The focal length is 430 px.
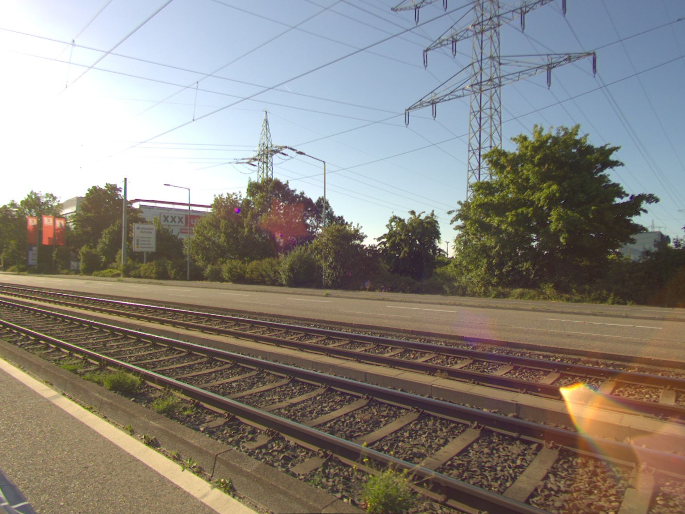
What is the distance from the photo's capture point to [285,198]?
143 ft

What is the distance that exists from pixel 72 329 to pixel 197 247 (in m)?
36.6

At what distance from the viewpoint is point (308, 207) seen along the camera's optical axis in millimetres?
45246

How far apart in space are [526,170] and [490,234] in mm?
3252

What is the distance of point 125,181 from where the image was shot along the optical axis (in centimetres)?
4941

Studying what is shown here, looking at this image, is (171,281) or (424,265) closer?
(424,265)

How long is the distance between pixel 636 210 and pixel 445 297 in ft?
28.9

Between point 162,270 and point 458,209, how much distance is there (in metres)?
31.3

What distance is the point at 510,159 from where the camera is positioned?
19050 millimetres

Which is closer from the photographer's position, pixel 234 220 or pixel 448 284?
pixel 448 284

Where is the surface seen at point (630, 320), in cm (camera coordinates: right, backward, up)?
(944, -1449, -202)

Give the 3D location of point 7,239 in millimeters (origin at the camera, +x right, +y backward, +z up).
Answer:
(-61125, -75294, 3079)

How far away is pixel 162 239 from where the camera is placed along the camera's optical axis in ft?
187

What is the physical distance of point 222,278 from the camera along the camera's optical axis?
116 feet

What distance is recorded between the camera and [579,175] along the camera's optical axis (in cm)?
1853

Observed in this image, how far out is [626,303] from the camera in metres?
17.9

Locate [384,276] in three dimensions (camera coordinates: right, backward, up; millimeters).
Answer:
(2519, -26284, -1154)

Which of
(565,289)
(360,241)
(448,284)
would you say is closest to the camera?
(565,289)

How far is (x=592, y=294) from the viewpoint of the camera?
18.7 metres

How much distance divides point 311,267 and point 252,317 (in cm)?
1763

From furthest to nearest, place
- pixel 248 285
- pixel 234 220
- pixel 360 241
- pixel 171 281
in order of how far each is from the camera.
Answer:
pixel 234 220 > pixel 171 281 > pixel 248 285 > pixel 360 241

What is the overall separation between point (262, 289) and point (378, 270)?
322 inches

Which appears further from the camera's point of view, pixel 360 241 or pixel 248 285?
pixel 248 285
